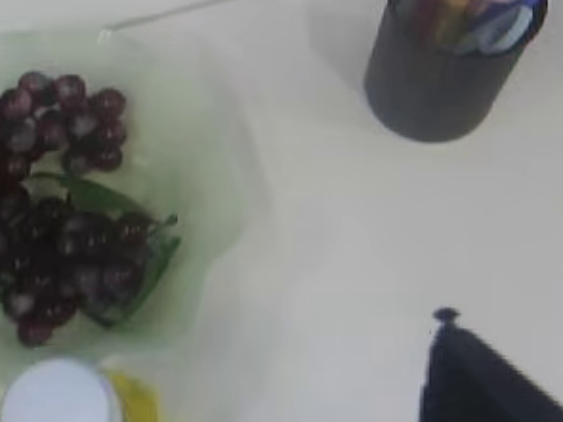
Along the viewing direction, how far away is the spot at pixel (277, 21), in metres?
0.613m
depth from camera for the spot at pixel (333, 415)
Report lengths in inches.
20.6in
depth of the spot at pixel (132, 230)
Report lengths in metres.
0.481m
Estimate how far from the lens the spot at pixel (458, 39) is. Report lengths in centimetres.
51.0cm
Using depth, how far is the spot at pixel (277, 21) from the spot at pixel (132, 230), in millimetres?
202mm
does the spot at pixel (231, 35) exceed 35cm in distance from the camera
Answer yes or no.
Yes
